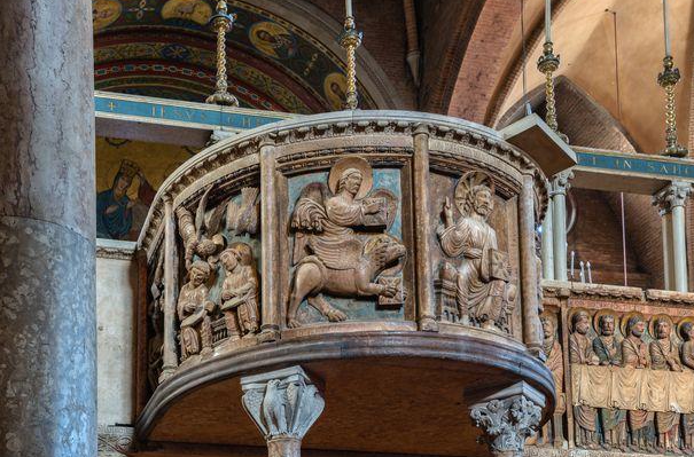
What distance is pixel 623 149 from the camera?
1054 inches

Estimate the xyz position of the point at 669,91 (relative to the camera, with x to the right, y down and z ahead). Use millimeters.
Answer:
(3015, -1288, 14320)

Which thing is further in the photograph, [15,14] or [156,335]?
[156,335]

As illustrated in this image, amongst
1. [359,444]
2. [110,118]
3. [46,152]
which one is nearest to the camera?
[46,152]

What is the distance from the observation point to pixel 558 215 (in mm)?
14901

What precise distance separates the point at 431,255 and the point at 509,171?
2.82 feet

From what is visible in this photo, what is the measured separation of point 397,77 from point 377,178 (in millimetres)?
13451

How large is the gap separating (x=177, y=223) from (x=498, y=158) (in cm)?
202

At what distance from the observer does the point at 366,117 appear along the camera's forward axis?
8900mm

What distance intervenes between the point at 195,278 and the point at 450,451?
2.56m

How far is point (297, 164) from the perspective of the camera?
8.97 metres

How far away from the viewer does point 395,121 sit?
889cm

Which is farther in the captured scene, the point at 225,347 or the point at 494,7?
the point at 494,7

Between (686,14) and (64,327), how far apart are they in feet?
68.6

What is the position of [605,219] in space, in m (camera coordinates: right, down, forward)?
(4.84, -0.17, 28.71)

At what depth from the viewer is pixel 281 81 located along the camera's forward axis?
22.4 m

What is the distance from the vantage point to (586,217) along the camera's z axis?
28545 mm

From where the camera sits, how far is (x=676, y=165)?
15.0m

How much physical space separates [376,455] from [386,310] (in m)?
2.43

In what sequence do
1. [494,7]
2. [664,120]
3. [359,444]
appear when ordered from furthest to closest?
[664,120] > [494,7] > [359,444]

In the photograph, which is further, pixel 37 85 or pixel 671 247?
pixel 671 247

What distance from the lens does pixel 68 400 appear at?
4272 mm

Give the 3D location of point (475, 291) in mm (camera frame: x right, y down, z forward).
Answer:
(736, 361, 8778)
